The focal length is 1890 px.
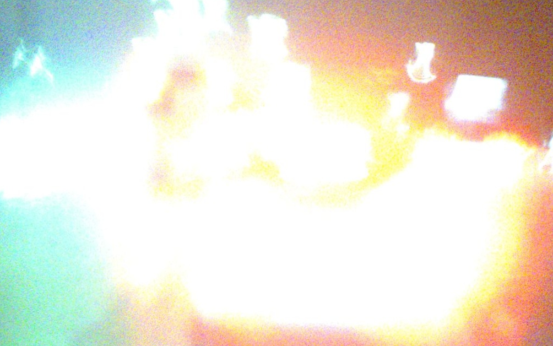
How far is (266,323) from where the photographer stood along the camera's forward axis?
37.5 feet

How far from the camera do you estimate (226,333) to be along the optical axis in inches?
453

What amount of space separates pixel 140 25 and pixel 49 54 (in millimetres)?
30084

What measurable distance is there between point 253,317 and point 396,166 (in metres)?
1.34

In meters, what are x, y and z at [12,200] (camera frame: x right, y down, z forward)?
(-5.22, 0.53, 37.48)

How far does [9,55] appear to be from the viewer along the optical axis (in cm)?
4671

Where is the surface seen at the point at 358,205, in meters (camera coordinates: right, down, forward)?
(0.50, 0.20, 11.56)

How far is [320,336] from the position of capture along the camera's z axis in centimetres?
1138

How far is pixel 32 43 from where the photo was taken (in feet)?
153

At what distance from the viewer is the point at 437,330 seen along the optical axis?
1146 cm

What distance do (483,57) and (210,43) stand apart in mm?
11444

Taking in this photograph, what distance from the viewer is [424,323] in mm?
11421

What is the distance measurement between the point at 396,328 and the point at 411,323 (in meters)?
0.10

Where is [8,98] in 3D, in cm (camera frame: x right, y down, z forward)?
(-661, -183, 4675)

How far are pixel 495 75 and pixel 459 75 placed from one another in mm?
1399

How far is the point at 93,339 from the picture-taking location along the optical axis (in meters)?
13.8

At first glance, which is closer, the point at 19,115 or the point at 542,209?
the point at 542,209

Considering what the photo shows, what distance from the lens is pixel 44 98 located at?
46.8 metres

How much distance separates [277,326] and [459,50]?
6316 centimetres
